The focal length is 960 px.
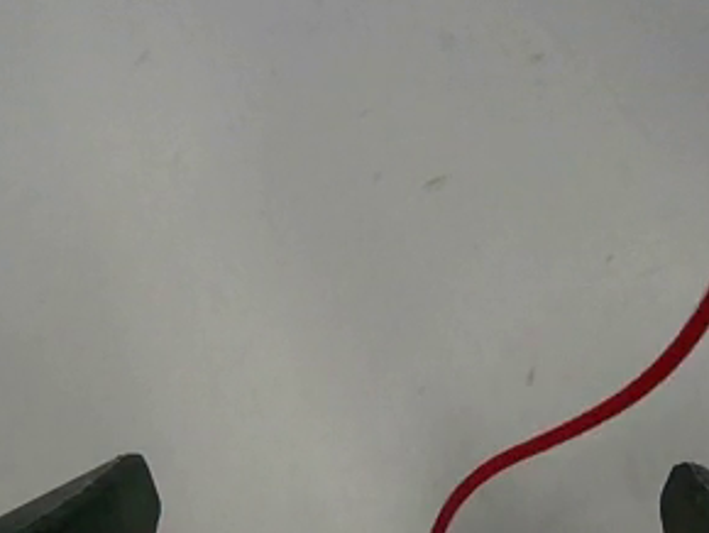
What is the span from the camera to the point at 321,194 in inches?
11.41

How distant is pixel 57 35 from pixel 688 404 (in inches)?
11.72

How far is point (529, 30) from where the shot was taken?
28.0 cm

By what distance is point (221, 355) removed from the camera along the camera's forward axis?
11.02 inches

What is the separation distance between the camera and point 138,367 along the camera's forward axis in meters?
0.29

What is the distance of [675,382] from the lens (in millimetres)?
209

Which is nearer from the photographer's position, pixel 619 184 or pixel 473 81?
pixel 619 184

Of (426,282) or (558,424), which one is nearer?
(558,424)

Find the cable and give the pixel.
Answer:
(543, 436)

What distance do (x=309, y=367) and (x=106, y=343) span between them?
0.08 metres

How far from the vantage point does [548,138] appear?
25.9 centimetres

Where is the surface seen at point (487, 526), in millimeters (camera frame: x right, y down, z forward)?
(31, 60, 215)

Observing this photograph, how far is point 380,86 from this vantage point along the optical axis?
29.9 centimetres

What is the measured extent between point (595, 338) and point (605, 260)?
0.02m

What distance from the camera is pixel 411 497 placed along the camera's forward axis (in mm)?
228

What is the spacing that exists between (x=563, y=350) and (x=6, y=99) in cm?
26.6

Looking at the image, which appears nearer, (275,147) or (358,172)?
(358,172)

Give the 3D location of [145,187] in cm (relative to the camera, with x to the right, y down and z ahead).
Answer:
(-6.9, -2.5, 33.1)
